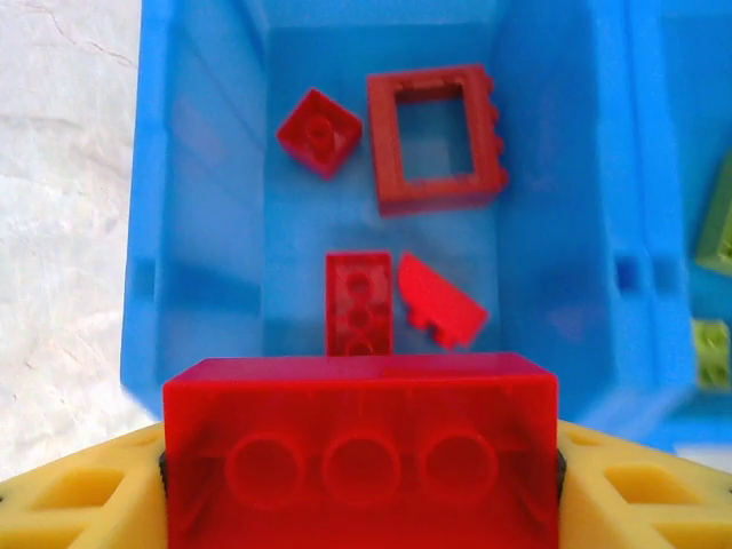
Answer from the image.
1. camera frame: the location of the big red brick at column 361, row 412 relative to the red two-by-two brick at column 319, row 132, as left/right, up/down, forward/back distances?
Right 2.1 cm, down 9.5 cm, back 15.7 cm
2. Toward the big red brick at column 361, row 412: does the longer red brick at column 358, row 303 go closer to the camera or farther from the camera?
Closer
3. Is the red two-by-two brick at column 319, row 132 less than 2 cm wide? True or false?
False
4. vertically in the picture, does the red two-by-two brick at column 319, row 132 go down or up to reach the longer red brick at column 358, row 303?
Down
